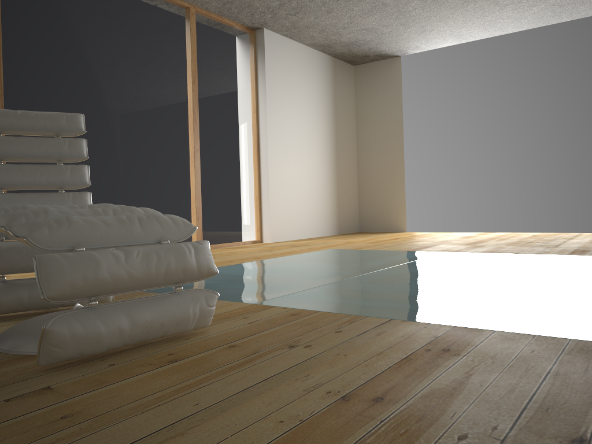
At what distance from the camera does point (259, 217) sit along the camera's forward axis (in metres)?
5.88

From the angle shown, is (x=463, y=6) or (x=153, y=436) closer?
(x=153, y=436)

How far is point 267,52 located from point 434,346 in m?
4.99

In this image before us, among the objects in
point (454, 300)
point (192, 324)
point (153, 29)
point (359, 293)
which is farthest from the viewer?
point (153, 29)

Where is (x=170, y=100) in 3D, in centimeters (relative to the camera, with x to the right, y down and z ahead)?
(-120, -101, 488)

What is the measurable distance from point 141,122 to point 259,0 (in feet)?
5.58

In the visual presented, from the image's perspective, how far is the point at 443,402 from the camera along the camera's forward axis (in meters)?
1.03

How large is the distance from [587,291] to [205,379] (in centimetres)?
176

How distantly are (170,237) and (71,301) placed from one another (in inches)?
15.8

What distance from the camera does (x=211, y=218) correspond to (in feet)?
17.3

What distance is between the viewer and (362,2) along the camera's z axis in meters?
5.19

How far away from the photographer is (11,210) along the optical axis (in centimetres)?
165

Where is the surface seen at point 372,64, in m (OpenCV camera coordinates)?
(1.09, -2.05, 7.38)

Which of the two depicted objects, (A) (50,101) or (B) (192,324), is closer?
(B) (192,324)

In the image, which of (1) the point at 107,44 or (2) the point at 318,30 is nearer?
(1) the point at 107,44

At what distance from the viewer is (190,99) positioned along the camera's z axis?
200 inches

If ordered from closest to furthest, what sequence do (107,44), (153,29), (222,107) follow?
(107,44), (153,29), (222,107)

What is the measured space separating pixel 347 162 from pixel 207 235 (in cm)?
279

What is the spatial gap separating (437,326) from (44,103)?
344 centimetres

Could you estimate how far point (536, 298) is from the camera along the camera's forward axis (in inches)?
82.3

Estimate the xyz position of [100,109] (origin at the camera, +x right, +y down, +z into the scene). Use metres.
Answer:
(-1.62, -0.81, 4.27)

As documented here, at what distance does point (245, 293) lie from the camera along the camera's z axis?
7.96 feet

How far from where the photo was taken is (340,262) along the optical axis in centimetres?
363
